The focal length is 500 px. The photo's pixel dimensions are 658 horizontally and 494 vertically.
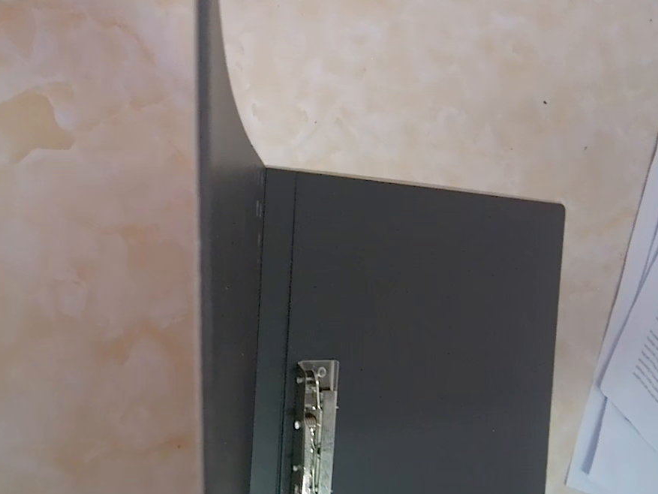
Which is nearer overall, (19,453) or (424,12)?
(19,453)

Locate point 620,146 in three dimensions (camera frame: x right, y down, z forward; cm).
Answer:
(22.0, -7.3, 47.2)

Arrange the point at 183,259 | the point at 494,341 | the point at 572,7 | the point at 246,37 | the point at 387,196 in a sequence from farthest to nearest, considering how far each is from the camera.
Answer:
1. the point at 572,7
2. the point at 494,341
3. the point at 387,196
4. the point at 246,37
5. the point at 183,259

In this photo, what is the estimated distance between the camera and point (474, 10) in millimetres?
376

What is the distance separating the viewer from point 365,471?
12.75 inches

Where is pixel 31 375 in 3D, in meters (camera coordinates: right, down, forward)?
(-0.141, 0.058, 0.214)

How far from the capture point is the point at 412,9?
13.58 inches

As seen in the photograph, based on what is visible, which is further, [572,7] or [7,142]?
[572,7]

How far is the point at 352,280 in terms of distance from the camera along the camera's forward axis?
1.032ft

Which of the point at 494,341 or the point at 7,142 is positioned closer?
the point at 7,142

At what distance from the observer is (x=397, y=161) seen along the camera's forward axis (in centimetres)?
34.1

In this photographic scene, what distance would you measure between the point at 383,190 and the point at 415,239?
0.122ft

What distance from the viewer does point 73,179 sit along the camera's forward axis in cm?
22.4

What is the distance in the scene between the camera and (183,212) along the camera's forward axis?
0.844ft

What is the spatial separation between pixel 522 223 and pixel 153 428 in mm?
290

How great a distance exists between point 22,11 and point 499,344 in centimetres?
35.2

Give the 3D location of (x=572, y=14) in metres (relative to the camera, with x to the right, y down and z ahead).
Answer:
(0.170, -0.159, 0.434)

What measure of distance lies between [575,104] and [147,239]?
0.344 m

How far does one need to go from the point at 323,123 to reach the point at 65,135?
0.486ft

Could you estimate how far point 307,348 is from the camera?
29.6 centimetres

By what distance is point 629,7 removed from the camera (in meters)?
0.472

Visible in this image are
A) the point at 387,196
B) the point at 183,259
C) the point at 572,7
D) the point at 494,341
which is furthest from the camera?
the point at 572,7

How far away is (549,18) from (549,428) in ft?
0.930
